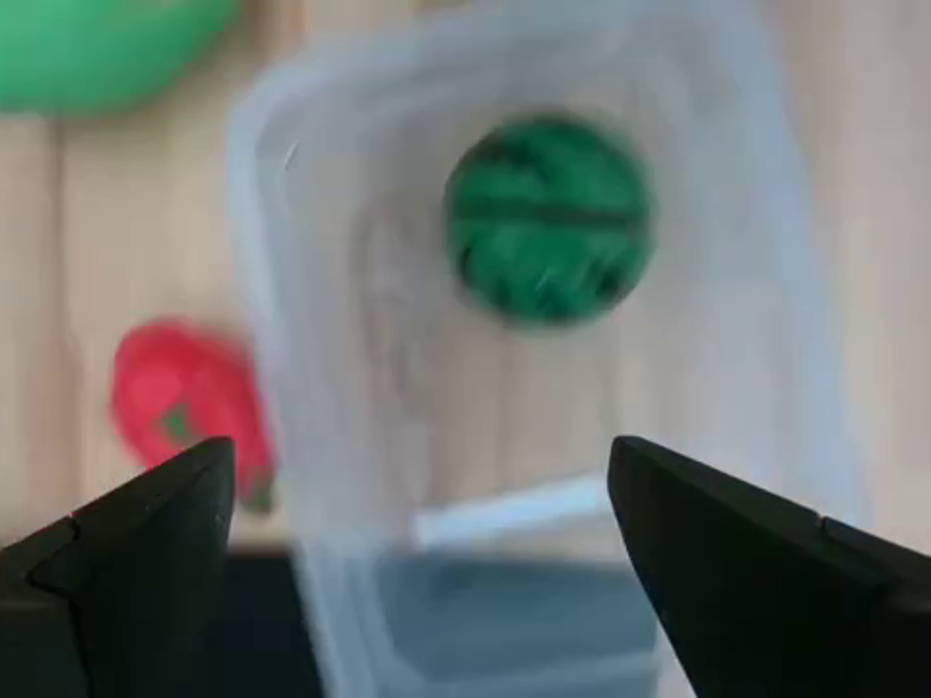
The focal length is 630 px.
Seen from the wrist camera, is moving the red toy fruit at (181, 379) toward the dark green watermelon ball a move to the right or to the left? right
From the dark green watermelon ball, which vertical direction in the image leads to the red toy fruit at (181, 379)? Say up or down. down
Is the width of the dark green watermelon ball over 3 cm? Yes
